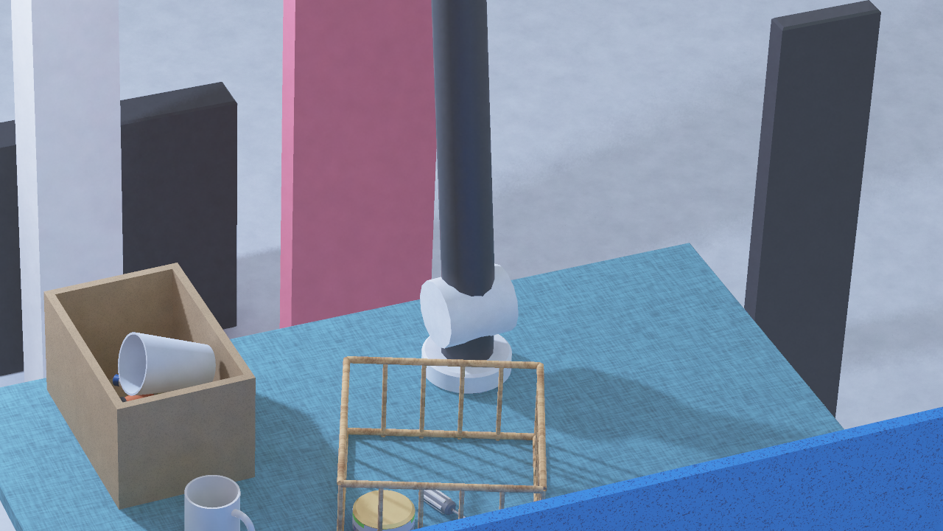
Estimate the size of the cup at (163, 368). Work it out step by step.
True size ≈ 13.5 cm
Edges: (117, 361), (213, 377)
Size in pixels = √((213 - 117)² + (377 - 361)²) = 97 px
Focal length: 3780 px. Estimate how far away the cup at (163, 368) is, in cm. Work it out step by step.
Distance = focal length × true size / size in pixels = 3780 × 13.5 / 97 = 526.1 cm
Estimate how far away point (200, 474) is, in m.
5.206
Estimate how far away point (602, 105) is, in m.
7.707
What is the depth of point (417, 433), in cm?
533.3
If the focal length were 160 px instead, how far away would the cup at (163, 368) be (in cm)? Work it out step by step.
Distance = focal length × true size / size in pixels = 160 × 13.5 / 97 = 22.3 cm
